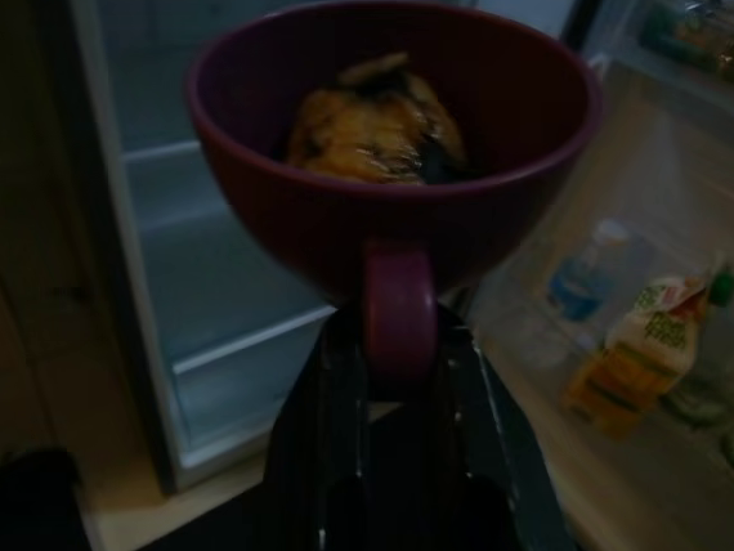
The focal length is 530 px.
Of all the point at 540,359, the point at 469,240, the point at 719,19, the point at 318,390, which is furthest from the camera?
the point at 540,359

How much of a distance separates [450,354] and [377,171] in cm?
7.3

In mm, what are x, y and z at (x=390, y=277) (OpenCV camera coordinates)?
(4, 0, 87)

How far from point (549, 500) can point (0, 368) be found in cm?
94.3

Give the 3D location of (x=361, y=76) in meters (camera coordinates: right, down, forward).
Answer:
(-0.002, -0.061, 0.158)

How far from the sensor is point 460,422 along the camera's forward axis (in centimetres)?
7.2

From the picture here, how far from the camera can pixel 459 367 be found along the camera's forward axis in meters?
0.079

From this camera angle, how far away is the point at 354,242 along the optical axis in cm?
10.1

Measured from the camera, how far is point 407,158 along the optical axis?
0.469ft

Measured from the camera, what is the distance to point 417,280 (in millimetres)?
87

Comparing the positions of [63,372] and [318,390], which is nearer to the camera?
[318,390]

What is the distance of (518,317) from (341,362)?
1.941 ft

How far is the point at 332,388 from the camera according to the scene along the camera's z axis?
0.075 m

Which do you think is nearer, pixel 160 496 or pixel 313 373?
pixel 313 373

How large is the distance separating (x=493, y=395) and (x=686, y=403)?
0.523 metres

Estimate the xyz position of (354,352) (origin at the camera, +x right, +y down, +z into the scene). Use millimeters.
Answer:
(-2, 12, 82)

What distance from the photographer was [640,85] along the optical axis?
0.490 m

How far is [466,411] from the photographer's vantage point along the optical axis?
0.073m

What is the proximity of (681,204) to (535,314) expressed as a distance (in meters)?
0.198

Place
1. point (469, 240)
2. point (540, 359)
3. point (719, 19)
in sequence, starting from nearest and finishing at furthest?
1. point (469, 240)
2. point (719, 19)
3. point (540, 359)

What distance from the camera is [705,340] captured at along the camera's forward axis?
479mm

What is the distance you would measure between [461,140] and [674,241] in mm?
414
